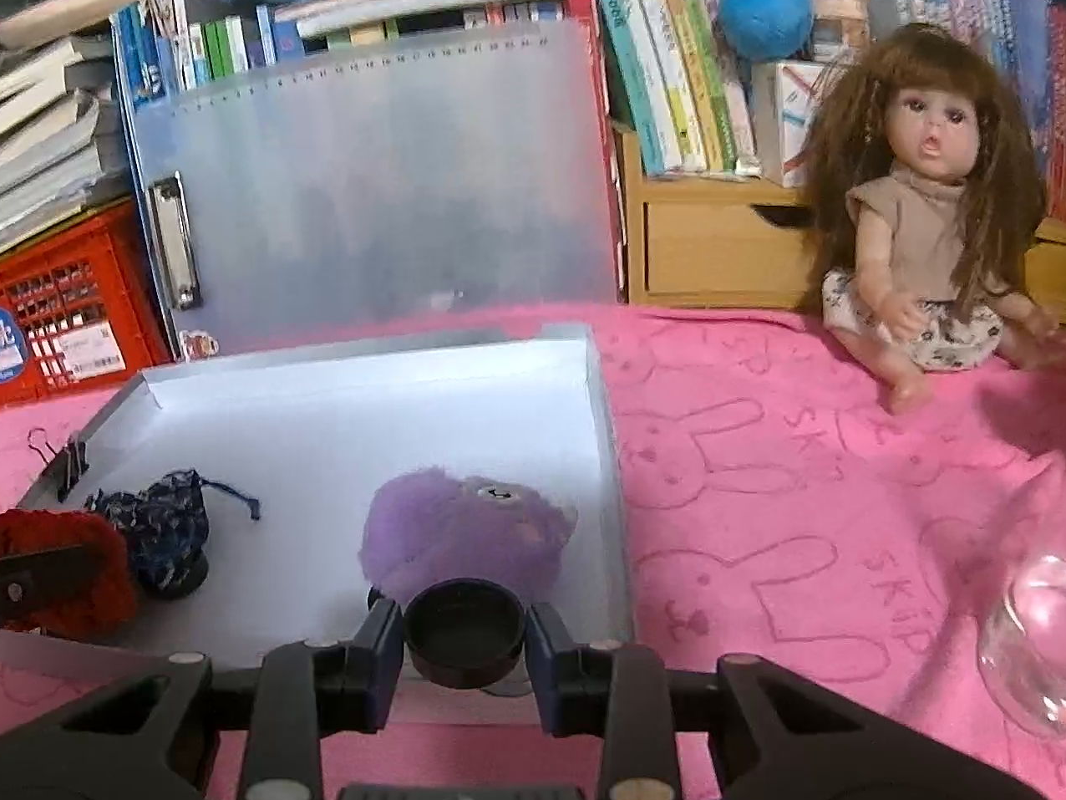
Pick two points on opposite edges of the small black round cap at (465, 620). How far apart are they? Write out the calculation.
Physical span ≈ 2.6 cm
Endpoints: (465, 579), (465, 689)
Span in the image = 689 − 579 = 110 px
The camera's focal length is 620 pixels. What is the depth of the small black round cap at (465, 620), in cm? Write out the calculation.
Distance from the camera = focal length × physical span ÷ span in the image = 620 × 2.6 ÷ 110 = 14.7 cm
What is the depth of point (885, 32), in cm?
29.2
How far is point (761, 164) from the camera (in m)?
0.40
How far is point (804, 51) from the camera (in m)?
0.33
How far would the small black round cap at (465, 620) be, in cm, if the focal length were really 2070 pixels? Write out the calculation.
Distance from the camera = focal length × physical span ÷ span in the image = 2070 × 2.6 ÷ 110 = 48.9 cm
